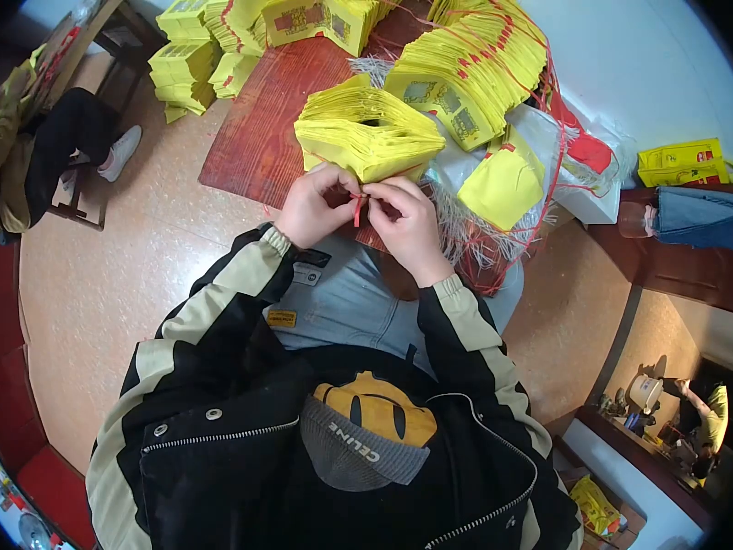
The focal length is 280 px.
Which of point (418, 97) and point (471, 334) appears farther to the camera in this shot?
point (418, 97)

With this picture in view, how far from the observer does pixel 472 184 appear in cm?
45.4

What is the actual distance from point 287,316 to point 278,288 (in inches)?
4.40

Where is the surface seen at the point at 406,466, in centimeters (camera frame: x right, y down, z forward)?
(3.7, 16.8, 20.4)

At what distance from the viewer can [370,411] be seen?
25.6 cm

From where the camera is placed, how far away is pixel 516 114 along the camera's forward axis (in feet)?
1.465

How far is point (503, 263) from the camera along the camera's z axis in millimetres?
508

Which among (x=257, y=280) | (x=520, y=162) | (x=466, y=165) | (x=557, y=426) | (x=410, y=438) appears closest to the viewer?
(x=410, y=438)

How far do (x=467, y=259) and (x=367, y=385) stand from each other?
0.973ft

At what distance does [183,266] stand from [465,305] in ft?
3.065

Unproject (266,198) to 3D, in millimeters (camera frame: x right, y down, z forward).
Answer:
(-167, -130, 438)

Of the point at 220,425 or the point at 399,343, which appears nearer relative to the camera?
the point at 220,425

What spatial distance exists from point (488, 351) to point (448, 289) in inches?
4.18

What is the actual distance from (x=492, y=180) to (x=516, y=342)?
844 mm

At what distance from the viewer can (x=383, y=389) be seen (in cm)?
30.8

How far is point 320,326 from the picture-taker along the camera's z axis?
440mm

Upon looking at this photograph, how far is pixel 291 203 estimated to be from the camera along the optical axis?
346mm

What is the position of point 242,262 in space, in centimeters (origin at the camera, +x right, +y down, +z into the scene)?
(-14.9, -1.5, 31.6)

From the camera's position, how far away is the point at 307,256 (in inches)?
18.05

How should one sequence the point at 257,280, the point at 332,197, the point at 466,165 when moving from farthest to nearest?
the point at 466,165, the point at 332,197, the point at 257,280

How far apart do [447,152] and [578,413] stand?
1.549 metres

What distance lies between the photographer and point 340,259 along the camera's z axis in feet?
1.537
